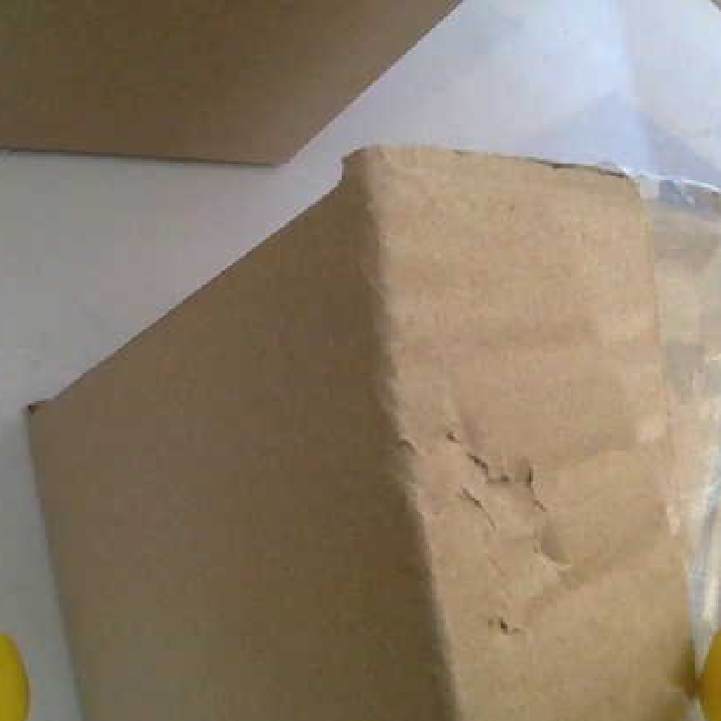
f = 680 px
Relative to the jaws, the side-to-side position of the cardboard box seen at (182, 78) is 4.7 centimeters to the left.
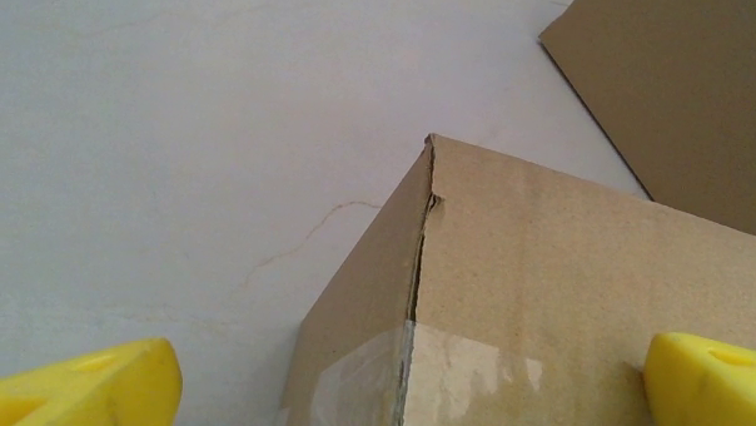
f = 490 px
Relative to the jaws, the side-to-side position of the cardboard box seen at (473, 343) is 1.1 centimeters to the right.
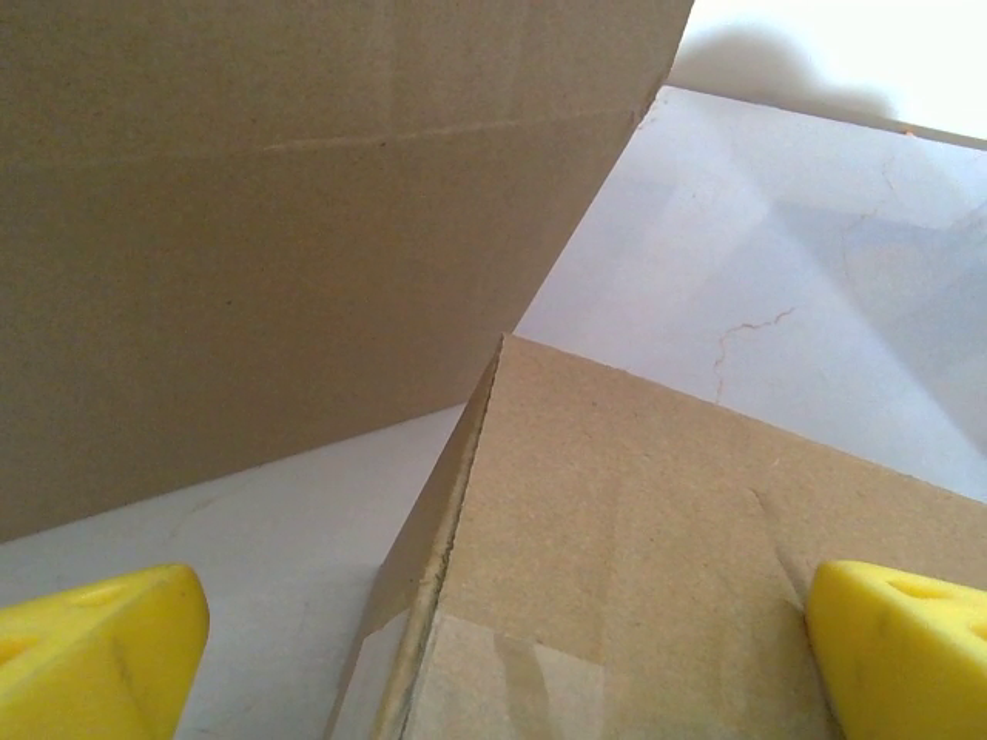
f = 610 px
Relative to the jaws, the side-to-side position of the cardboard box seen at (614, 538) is 1.7 centimeters to the right.
